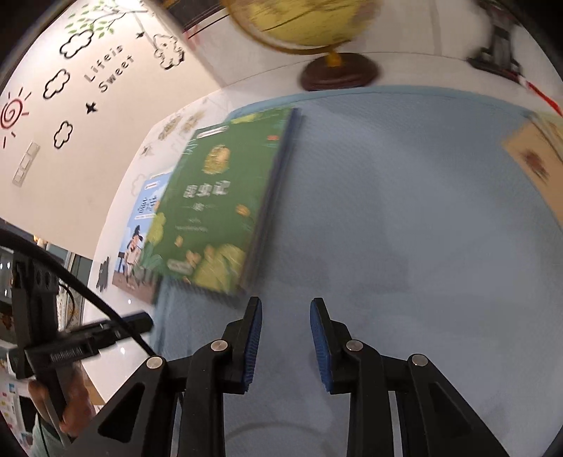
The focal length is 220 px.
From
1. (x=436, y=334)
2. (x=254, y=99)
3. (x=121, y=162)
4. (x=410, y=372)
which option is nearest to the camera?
(x=410, y=372)

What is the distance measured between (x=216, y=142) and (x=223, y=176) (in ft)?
0.233

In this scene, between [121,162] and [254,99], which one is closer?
[254,99]

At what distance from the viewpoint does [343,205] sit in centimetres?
18.1

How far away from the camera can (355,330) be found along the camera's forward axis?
0.147 meters

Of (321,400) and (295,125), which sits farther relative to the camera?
(295,125)

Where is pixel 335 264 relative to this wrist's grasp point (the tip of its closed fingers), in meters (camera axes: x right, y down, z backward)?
(0.040, -0.024, -0.039)

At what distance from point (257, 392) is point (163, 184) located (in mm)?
356

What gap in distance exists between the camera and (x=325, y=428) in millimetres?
126

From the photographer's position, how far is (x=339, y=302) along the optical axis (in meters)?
0.158

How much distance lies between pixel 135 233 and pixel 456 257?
0.447 metres

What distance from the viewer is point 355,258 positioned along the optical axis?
0.537ft

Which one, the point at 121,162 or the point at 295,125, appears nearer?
the point at 295,125

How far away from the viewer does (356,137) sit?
0.653 feet

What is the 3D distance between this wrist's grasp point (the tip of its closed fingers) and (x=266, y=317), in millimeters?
54

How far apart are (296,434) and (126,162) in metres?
1.548

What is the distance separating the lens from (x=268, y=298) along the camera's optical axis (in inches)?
7.12

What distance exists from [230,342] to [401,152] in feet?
0.696

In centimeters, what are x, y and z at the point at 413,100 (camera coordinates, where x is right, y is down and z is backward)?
(16.4, -18.7, -18.9)

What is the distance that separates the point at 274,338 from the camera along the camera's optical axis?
168mm

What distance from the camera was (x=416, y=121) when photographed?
0.585ft

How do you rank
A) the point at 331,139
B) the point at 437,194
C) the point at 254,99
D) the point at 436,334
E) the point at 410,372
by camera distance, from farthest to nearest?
the point at 254,99
the point at 331,139
the point at 437,194
the point at 436,334
the point at 410,372

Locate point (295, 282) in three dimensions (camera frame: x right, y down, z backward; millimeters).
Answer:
(9, 28, -177)

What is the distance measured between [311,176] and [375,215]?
2.92 inches

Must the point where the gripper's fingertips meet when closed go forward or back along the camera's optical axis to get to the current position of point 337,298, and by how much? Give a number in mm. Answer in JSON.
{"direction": "forward", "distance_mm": 30}

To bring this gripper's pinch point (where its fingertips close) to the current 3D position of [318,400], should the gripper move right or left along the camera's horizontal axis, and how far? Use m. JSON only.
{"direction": "right", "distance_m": 0.026}

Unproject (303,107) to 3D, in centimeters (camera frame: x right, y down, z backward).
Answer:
(2.6, -18.8, -24.6)
